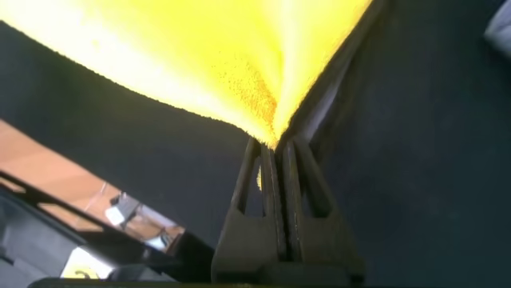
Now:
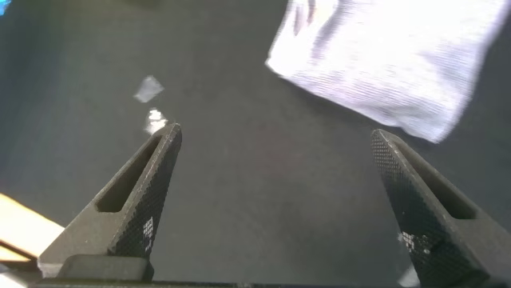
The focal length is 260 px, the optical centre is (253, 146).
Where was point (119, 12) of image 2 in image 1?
out of view
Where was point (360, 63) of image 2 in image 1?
out of view
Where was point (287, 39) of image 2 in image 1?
out of view
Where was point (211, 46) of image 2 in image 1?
out of view
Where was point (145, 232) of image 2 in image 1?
on the gripper
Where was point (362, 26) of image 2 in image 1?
out of view
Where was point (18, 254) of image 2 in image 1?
[96, 227]
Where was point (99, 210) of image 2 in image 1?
on the gripper
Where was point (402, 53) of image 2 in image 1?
out of view
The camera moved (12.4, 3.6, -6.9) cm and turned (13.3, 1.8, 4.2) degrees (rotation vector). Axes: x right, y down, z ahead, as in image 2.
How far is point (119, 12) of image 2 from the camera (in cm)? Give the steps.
Same point in image 1: out of view, so can't triangulate
Estimated depth ≈ 27.4 cm
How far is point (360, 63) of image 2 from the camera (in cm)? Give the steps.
Same point in image 1: out of view, so can't triangulate
Estimated depth ≈ 19.4 cm
